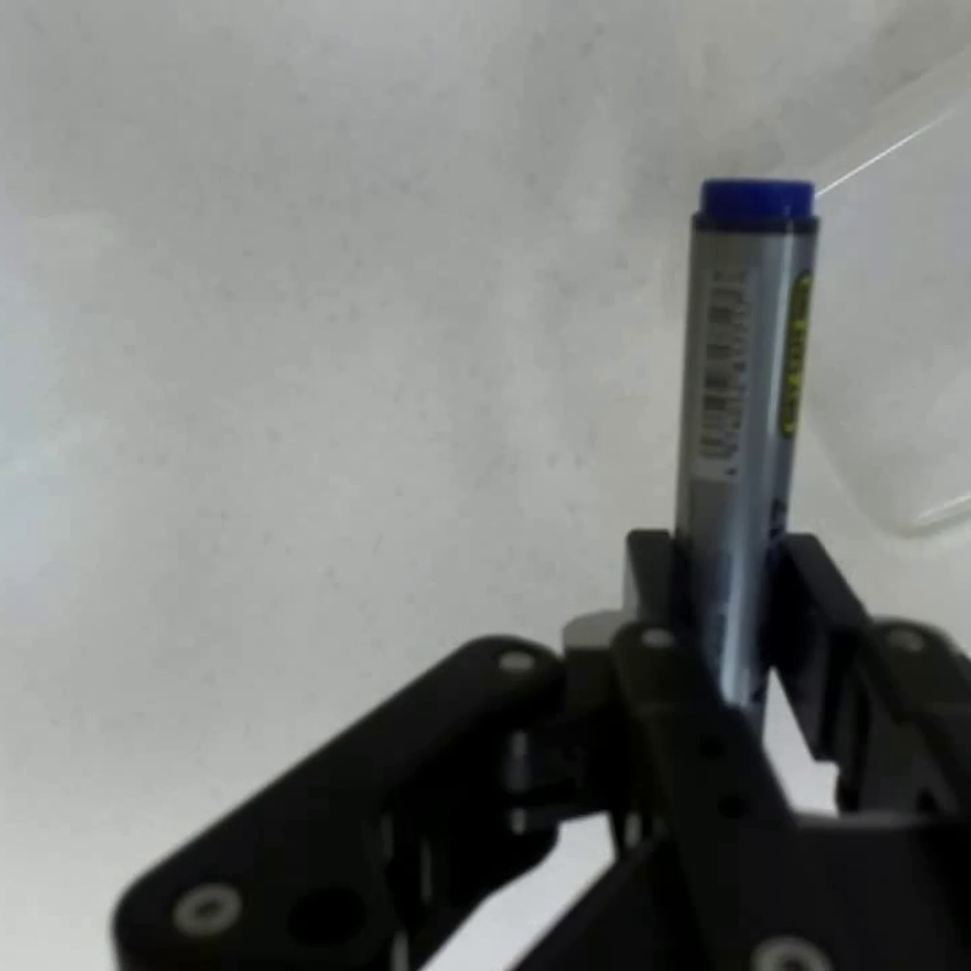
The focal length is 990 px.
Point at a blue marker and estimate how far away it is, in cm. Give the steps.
Position in the image: (746, 351)
Edges: (680, 443), (792, 454)
Apparent size = sqrt((792 - 680)^2 + (454 - 443)^2) = 113 px
Physical size: about 1.7 cm
Distance = focal length * physical size / apparent size = 990 * 1.7 / 113 = 14.9 cm
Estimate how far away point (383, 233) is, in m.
0.32
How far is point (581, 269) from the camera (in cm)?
30.1
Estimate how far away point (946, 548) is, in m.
0.30
